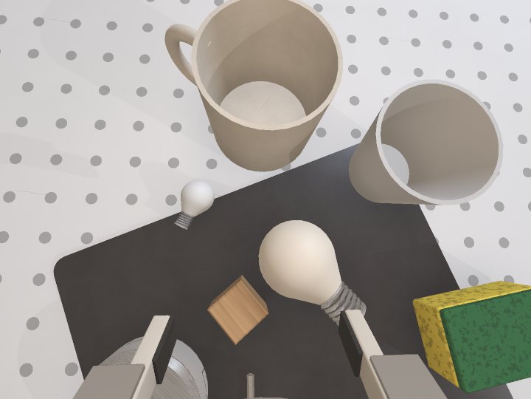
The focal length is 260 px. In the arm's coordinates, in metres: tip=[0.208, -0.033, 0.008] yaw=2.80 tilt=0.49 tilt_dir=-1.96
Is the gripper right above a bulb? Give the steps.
Bulb: at (306, 267)
Spot straight below the gripper: (254, 285)
Error right in the picture ≈ 0.033 m
Error up in the picture ≈ 0.019 m
Picture right, in the arm's axes = (cos(yaw), sin(yaw)) = (cos(2.80), sin(2.80)) = (-0.942, 0.335)
Picture up, in the arm's axes = (-sin(yaw), cos(yaw)) = (-0.335, -0.942)
Move = error right · picture right + error up · picture up = 0.033 · (-0.942, 0.335) + 0.019 · (-0.335, -0.942) = (-0.037, -0.007) m
Goal = tip + move = (0.208, -0.033) + (-0.037, -0.007) = (0.171, -0.040) m
Distance to move = √((-0.037)² + (-0.007)²) = 0.038 m
Lined up (within 0.02 m)? 0.038 ≥ 0.02, so no
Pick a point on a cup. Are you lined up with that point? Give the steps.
Cup: at (428, 147)
Spot straight below the gripper: (254, 285)
Error right in the picture ≈ 0.145 m
Error up in the picture ≈ 0.109 m
Picture right, in the arm's axes = (cos(yaw), sin(yaw)) = (cos(2.80), sin(2.80)) = (-0.942, 0.335)
Picture up, in the arm's axes = (-sin(yaw), cos(yaw)) = (-0.335, -0.942)
Move = error right · picture right + error up · picture up = 0.145 · (-0.942, 0.335) + 0.109 · (-0.335, -0.942) = (-0.173, -0.054) m
Goal = tip + move = (0.208, -0.033) + (-0.173, -0.054) = (0.035, -0.087) m
Distance to move = √((-0.173)² + (-0.054)²) = 0.181 m
Lined up (within 0.02 m)? 0.181 ≥ 0.02, so no
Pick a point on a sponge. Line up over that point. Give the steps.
Sponge: at (478, 334)
Spot straight below the gripper: (254, 285)
Error right in the picture ≈ 0.158 m
Error up in the picture ≈ -0.033 m
Picture right, in the arm's axes = (cos(yaw), sin(yaw)) = (cos(2.80), sin(2.80)) = (-0.942, 0.335)
Picture up, in the arm's axes = (-sin(yaw), cos(yaw)) = (-0.335, -0.942)
Move = error right · picture right + error up · picture up = 0.158 · (-0.942, 0.335) + (-0.033) · (-0.335, -0.942) = (-0.138, 0.084) m
Goal = tip + move = (0.208, -0.033) + (-0.138, 0.084) = (0.070, 0.051) m
Distance to move = √((-0.138)² + 0.084²) = 0.162 m
Lined up before moving (within 0.02 m)? 0.162 ≥ 0.02, so no
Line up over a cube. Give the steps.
Cube: at (238, 309)
Spot straight below the gripper: (254, 285)
Error right in the picture ≈ -0.013 m
Error up in the picture ≈ -0.012 m
Picture right, in the arm's axes = (cos(yaw), sin(yaw)) = (cos(2.80), sin(2.80)) = (-0.942, 0.335)
Picture up, in the arm's axes = (-sin(yaw), cos(yaw)) = (-0.335, -0.942)
Move = error right · picture right + error up · picture up = -0.013 · (-0.942, 0.335) + (-0.012) · (-0.335, -0.942) = (0.016, 0.007) m
Goal = tip + move = (0.208, -0.033) + (0.016, 0.007) = (0.224, -0.026) m
Distance to move = √(0.016² + 0.007²) = 0.017 m
Lined up before moving (within 0.02 m)? 0.017 < 0.02, so yes
